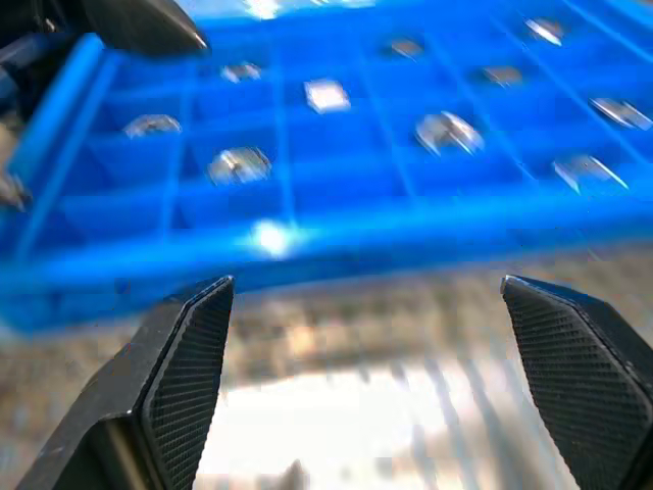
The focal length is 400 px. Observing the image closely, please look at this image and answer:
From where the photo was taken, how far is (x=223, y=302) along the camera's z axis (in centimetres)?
9.7

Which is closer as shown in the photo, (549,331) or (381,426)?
(549,331)

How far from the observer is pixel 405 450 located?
15.4cm

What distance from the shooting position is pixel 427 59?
0.242 meters

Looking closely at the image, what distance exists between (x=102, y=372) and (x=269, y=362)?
118mm

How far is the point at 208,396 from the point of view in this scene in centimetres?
8.2

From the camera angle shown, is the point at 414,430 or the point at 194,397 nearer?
the point at 194,397

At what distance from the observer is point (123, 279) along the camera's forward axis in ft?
0.463

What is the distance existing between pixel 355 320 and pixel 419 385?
0.129 ft

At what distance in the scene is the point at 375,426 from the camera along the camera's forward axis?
0.528 ft

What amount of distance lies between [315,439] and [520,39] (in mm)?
289

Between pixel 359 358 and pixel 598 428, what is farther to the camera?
pixel 359 358

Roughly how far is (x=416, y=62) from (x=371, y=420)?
0.202 metres

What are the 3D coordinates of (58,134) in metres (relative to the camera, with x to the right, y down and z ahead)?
(-0.126, -0.054, 0.192)

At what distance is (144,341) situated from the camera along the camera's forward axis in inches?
2.75

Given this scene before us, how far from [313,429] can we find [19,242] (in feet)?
0.441

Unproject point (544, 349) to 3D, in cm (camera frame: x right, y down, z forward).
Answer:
(4.9, 2.2, 8.6)

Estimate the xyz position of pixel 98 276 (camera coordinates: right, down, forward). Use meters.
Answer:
(-0.077, 0.010, 0.139)

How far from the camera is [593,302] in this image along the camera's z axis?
0.253ft

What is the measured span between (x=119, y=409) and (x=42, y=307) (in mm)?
117

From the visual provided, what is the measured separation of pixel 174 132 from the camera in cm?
22.4
